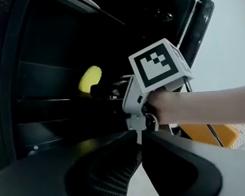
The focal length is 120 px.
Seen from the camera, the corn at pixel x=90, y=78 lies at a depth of 36.0 centimeters.
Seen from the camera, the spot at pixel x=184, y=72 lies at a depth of 14.5 centimeters.
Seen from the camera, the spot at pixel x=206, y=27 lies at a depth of 26.0 centimeters.
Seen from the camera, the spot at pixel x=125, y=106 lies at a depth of 19.1 centimeters.
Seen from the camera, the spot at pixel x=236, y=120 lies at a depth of 14.1 centimeters.
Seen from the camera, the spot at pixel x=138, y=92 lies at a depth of 17.7 centimeters.
